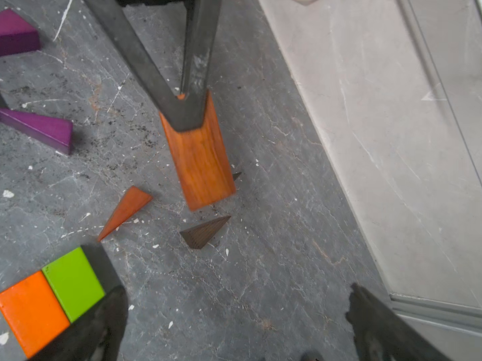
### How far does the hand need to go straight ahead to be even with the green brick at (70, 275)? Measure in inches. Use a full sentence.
Along the gripper's pointing direction, the green brick at (70, 275) lies ahead of the fingertips by 3 in.

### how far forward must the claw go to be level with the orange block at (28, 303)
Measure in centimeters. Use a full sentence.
The forward distance from the fingertips along the gripper's axis to the orange block at (28, 303) is 5 cm.

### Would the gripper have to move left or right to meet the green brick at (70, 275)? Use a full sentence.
In the photo, the green brick at (70, 275) is found to the left of the gripper.

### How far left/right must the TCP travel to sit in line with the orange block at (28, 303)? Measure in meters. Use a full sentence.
The horizontal offset in the image from the tool tip to the orange block at (28, 303) is 0.17 m to the left.

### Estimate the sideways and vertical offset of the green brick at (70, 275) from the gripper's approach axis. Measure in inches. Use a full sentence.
The sideways and vertical offset from the gripper's axis to the green brick at (70, 275) is 6 in to the left and 3 in down.

